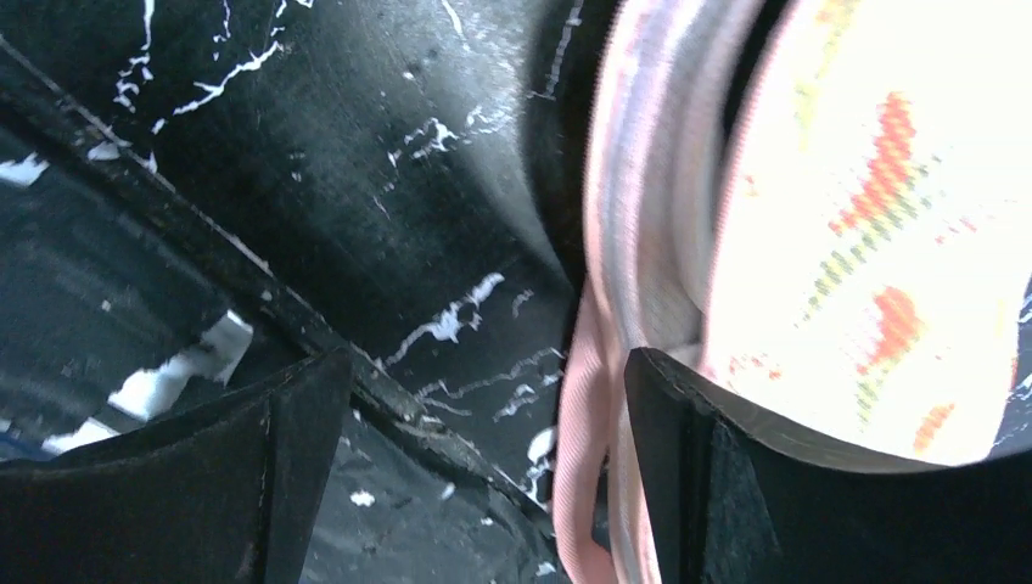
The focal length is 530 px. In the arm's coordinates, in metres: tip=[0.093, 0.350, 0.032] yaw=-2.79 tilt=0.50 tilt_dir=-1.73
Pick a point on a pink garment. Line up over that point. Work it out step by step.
Pink garment: at (854, 291)
Where the gripper would land: (478, 338)
Offset right in the image ~ 0.081 m
Offset up in the image ~ 0.028 m
Image right, in the arm's axes = (cos(yaw), sin(yaw)) = (cos(-2.79), sin(-2.79)) = (-0.939, -0.344)
Image up, in the arm's axes = (-sin(yaw), cos(yaw)) = (0.344, -0.939)
Move = offset right * image right + offset up * image up = 0.081 * (-0.939, -0.344) + 0.028 * (0.344, -0.939) = (-0.066, -0.054) m
New position = tip + move = (0.093, 0.350) + (-0.066, -0.054) = (0.027, 0.296) m
Distance to move = sqrt((-0.066)**2 + (-0.054)**2) = 0.085 m
Lined up already (within 0.02 m)? 0.085 >= 0.02, so no
